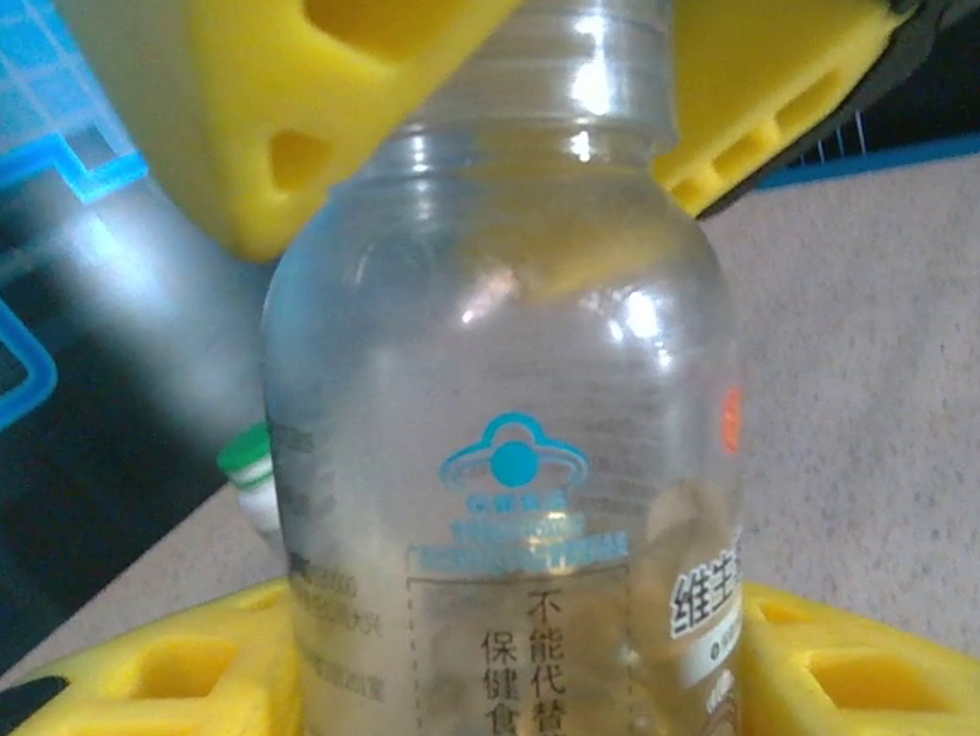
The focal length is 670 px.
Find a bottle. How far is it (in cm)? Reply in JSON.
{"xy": [502, 376], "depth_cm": 4.9}
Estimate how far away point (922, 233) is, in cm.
43.5
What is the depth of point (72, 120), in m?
0.492
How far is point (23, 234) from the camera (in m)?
0.472
